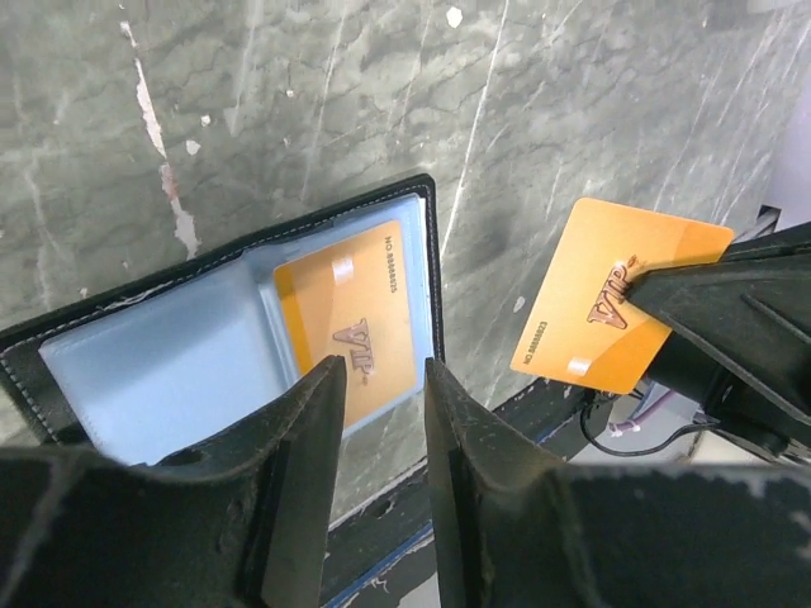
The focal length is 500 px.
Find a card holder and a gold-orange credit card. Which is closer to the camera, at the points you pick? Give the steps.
Card holder: pixel (145, 367), depth ≈ 14.6 cm
Gold-orange credit card: pixel (587, 338), depth ≈ 20.0 cm
Compare the depths: 14.6 < 20.0
Answer: card holder
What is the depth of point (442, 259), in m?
0.236
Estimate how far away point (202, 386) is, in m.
0.159
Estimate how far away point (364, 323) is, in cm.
20.1
